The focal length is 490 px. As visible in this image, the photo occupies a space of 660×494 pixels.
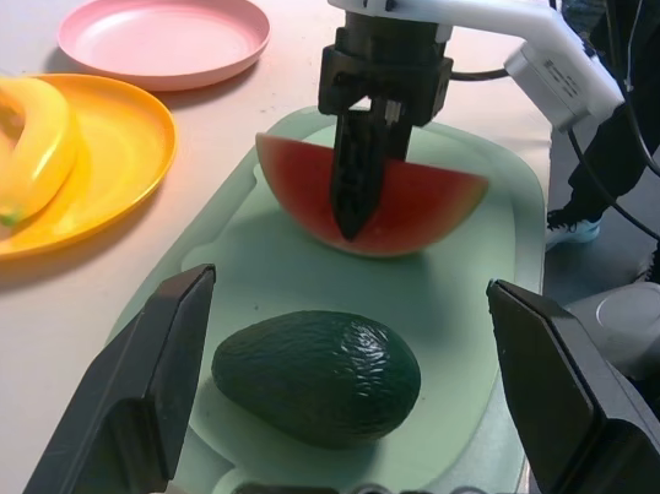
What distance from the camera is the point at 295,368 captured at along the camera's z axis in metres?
0.190

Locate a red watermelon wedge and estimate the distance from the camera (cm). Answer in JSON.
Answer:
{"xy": [422, 207], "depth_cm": 26.3}

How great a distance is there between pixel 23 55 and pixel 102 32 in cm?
8.1

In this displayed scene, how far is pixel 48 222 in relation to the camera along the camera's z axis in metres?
0.308

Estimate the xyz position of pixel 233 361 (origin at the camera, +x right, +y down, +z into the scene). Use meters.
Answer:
(-0.042, 0.049, 0.206)

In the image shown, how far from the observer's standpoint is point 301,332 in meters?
0.197

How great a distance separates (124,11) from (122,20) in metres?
0.011

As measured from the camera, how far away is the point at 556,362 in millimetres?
93

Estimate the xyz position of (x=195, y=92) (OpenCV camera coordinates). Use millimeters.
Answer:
(-121, -139, 438)

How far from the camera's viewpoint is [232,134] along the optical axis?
0.400 metres

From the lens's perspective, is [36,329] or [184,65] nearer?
[36,329]

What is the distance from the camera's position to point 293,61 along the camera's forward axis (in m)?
0.493

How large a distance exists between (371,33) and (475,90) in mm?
270

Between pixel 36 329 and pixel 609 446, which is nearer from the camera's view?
pixel 609 446

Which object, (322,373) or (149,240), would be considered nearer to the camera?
(322,373)

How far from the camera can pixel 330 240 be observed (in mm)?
292

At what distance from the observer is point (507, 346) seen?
0.115m

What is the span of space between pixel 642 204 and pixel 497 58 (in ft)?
4.576
